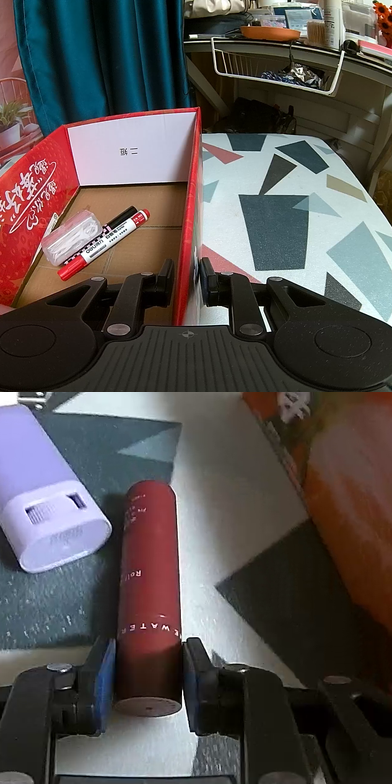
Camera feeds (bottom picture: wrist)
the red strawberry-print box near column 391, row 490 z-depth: 0.177 m
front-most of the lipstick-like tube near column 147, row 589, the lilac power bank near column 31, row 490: the lipstick-like tube
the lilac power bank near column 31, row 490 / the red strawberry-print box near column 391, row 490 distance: 0.152 m
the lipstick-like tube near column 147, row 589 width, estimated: 0.021 m
